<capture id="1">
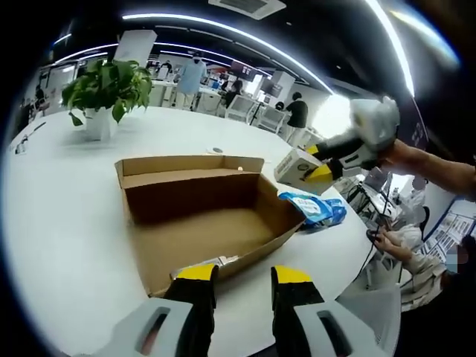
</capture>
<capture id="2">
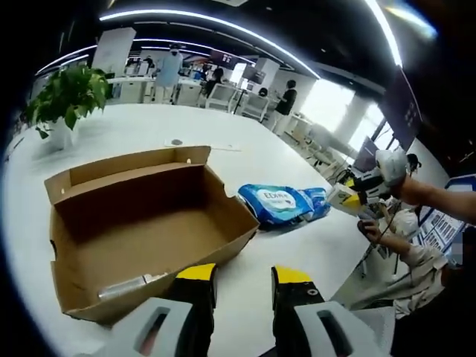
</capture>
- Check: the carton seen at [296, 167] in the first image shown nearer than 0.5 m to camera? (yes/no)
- Yes.
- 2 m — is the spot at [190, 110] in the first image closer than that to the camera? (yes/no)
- No.
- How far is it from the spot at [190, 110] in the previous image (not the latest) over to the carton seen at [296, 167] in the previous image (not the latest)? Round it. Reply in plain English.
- Measured point to point, the spot at [190, 110] in the previous image (not the latest) and the carton seen at [296, 167] in the previous image (not the latest) are 3.01 m apart.
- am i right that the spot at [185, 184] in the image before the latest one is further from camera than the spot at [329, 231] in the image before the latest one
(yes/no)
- No.
